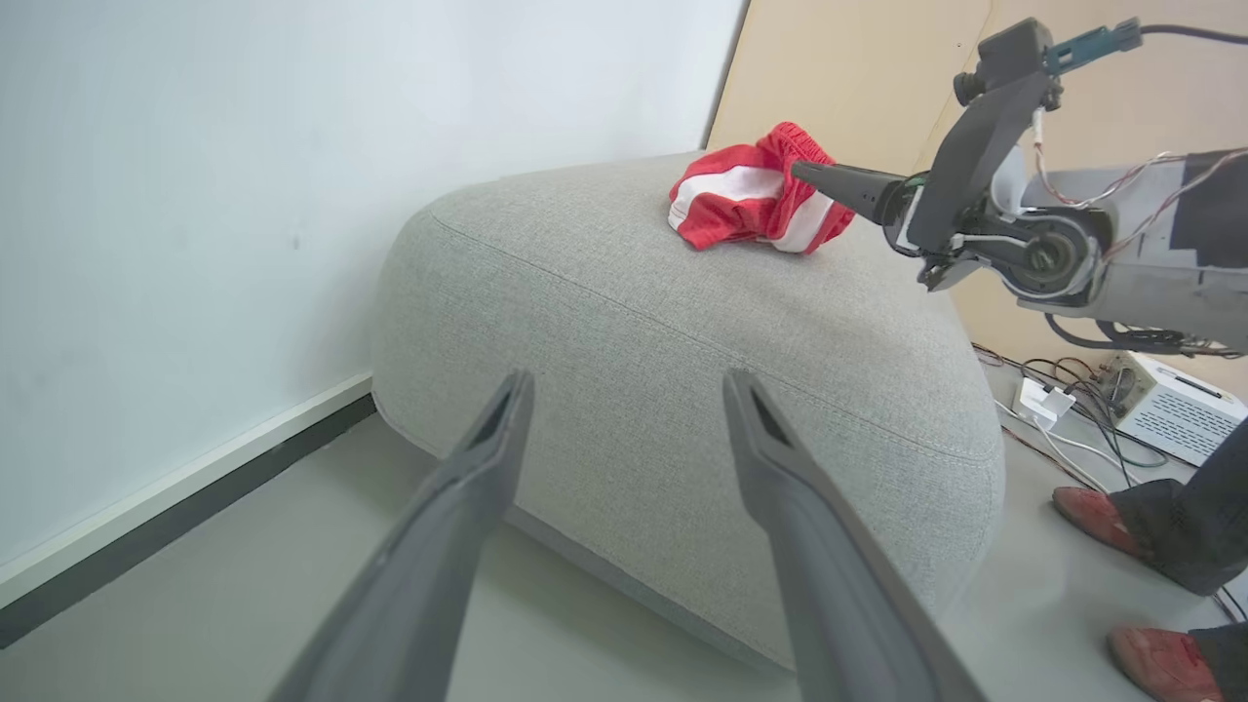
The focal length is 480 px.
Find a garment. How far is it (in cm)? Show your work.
Pixel: (740, 199)
Endpoints: (732, 146), (773, 247)
Apparent size = √((773 − 732)² + (247 − 146)²) = 109 px
True size ≈ 9.5 cm
Distance from the camera = focal length × true size ÷ apparent size = 480 × 9.5 ÷ 109 = 41.8 cm
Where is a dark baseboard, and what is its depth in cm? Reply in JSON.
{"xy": [175, 517], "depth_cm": 40.4}
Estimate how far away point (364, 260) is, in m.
0.50
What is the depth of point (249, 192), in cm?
36.1
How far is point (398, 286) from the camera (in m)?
0.40
